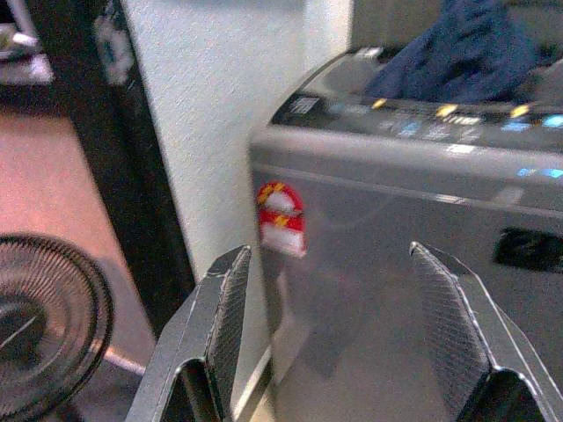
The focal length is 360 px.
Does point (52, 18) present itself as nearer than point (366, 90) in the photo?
Yes

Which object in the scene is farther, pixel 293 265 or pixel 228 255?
pixel 293 265

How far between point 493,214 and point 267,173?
28.3 centimetres

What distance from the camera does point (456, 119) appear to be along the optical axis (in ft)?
1.412

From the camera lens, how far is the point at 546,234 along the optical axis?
1.237 ft

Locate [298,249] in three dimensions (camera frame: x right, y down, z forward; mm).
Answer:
(21, 60, 546)

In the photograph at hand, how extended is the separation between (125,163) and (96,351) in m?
0.449

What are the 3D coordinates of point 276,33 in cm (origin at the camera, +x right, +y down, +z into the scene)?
(-1.7, -38.0, 77.5)

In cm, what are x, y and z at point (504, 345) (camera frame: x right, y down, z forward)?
(4.3, 2.6, 6.9)

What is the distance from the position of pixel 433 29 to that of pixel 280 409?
834mm

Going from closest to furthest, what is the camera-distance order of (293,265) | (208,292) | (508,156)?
1. (208,292)
2. (508,156)
3. (293,265)

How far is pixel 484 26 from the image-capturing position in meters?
0.550

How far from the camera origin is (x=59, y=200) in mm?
740

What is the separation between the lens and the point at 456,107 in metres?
0.449

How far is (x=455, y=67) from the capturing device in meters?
0.545

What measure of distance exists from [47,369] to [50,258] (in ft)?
0.690

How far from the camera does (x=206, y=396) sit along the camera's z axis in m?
0.072

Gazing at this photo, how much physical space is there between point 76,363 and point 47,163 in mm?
402

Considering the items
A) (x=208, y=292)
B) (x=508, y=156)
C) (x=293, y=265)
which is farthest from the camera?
(x=293, y=265)

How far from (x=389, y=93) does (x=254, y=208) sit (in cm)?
30.6

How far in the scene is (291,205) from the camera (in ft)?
1.680

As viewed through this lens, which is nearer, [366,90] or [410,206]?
[410,206]

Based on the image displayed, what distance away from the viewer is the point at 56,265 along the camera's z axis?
702 mm
